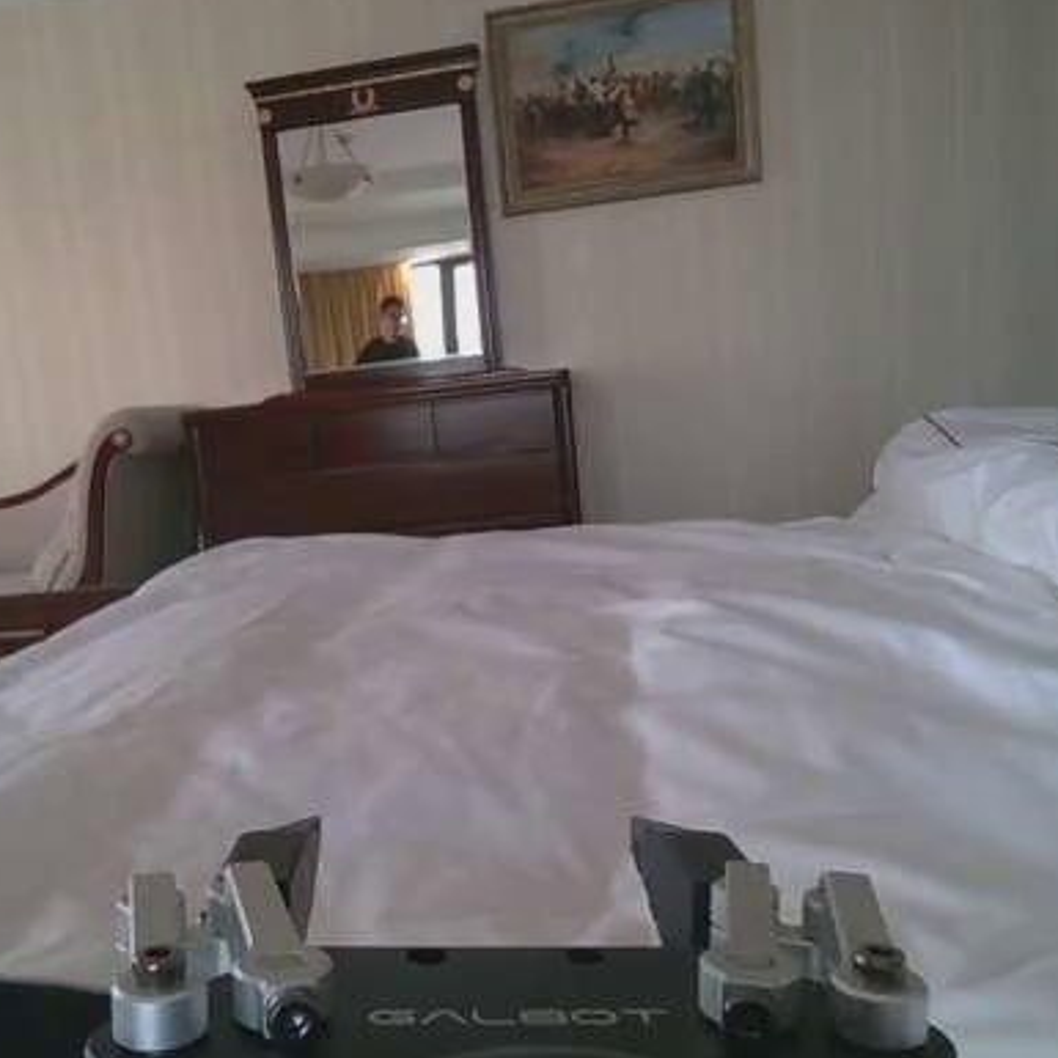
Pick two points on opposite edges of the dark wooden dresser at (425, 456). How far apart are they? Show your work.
Actual size ~ 113.6 cm
Opposite edges: (197, 474), (572, 445)
Size in the image = sqrt((572 - 197)**2 + (474 - 445)**2) = 376 px
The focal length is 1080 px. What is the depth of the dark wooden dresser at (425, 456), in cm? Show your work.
Depth = focal length * actual size / size in the image = 1080 * 113.6 / 376 = 326.3 cm
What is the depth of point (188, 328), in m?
3.67
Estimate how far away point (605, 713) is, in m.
0.71
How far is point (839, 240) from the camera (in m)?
3.30
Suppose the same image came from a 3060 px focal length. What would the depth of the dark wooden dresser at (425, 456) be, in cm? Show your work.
Depth = focal length * actual size / size in the image = 3060 * 113.6 / 376 = 924.5 cm
